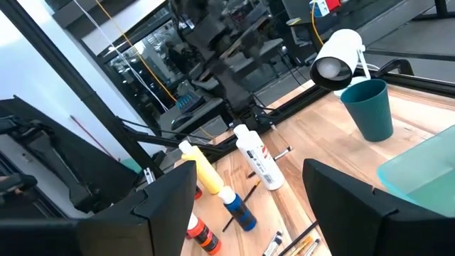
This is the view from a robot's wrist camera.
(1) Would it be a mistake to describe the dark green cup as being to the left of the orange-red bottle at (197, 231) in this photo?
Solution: yes
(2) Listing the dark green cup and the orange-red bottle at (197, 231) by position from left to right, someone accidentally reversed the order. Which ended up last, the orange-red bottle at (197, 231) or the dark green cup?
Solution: the orange-red bottle
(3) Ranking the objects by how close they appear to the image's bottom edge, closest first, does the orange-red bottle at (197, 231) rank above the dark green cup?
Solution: yes
